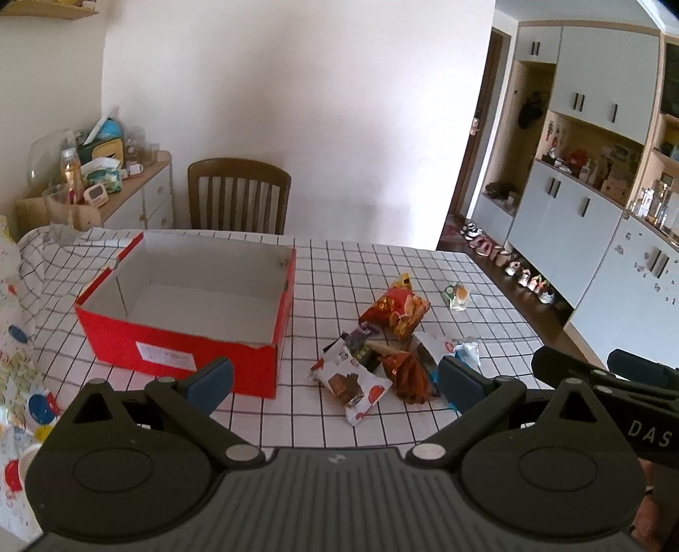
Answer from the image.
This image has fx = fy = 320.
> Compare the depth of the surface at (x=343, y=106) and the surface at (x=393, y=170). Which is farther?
the surface at (x=393, y=170)
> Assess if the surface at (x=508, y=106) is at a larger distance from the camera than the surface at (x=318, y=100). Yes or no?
yes
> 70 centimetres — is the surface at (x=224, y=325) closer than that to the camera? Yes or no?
yes
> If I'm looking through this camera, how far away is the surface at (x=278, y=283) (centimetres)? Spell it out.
fifty-one centimetres
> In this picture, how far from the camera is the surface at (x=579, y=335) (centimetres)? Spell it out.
one hundred sixty-seven centimetres
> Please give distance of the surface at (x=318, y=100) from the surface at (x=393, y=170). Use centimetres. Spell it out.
forty-three centimetres
